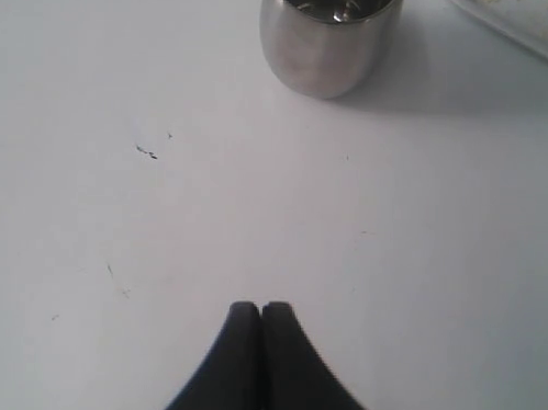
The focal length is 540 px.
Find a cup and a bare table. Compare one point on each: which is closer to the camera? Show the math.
Cup: at (332, 26), depth ≈ 25.7 cm
Bare table: at (67, 179), depth ≈ 30.7 cm
Comparison: 25.7 < 30.7
Closer: cup
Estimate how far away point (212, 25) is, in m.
0.35
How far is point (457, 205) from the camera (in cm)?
30.6
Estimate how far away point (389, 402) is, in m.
0.26
